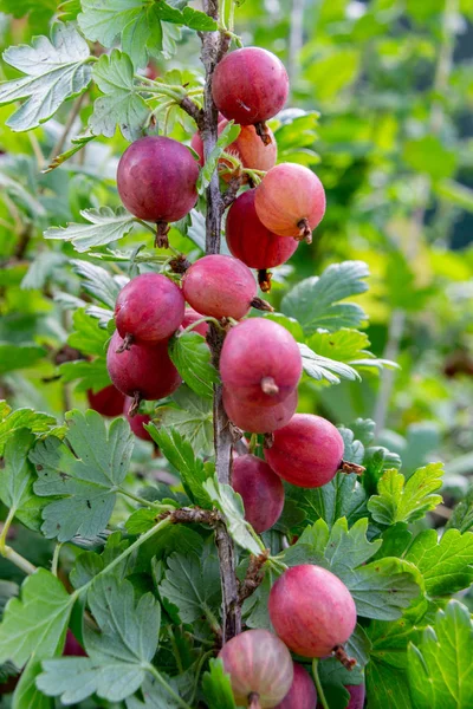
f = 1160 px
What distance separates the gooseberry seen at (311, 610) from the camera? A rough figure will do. 24 cm
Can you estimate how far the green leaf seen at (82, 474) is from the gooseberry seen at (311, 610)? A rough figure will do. 7 cm
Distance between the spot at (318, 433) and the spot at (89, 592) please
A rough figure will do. 6 cm
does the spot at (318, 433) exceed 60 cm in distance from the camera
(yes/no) no
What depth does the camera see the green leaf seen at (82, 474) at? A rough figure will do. 27 cm
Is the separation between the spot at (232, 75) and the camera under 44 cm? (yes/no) yes
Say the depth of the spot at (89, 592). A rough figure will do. 25 cm
